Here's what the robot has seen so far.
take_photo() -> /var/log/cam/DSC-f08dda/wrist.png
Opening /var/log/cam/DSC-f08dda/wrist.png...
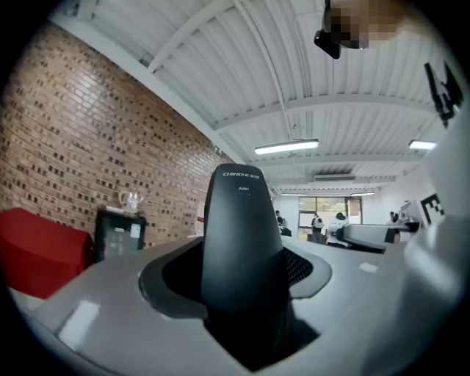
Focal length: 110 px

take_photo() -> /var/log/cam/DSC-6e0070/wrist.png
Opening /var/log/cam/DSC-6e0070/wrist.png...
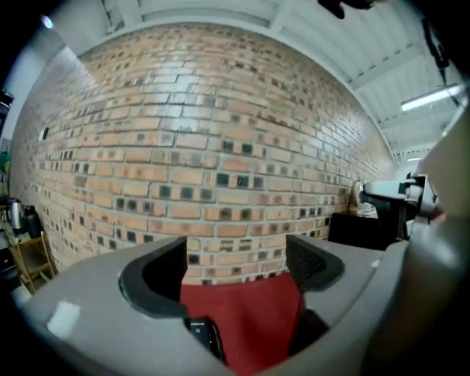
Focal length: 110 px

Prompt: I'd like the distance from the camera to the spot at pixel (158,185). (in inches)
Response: about 13.3 inches

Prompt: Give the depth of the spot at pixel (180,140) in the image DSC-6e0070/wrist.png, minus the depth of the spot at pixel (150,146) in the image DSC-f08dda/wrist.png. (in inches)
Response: -31.7 inches

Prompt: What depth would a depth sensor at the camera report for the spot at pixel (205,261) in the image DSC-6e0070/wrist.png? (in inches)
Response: about 14.8 inches

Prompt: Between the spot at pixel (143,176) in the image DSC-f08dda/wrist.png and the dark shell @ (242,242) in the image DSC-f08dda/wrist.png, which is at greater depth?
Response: the spot at pixel (143,176) in the image DSC-f08dda/wrist.png

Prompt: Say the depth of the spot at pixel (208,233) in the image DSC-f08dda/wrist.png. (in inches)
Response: about 3.1 inches

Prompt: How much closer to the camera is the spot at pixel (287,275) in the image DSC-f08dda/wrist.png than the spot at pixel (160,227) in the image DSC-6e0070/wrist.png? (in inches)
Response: 10.6 inches

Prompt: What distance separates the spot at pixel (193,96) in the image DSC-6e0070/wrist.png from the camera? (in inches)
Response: about 14.5 inches

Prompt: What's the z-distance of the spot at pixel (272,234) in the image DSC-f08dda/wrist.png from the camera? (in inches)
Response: about 3.3 inches

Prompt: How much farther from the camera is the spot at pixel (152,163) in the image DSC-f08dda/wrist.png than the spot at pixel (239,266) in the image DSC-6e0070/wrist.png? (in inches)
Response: 30.9 inches

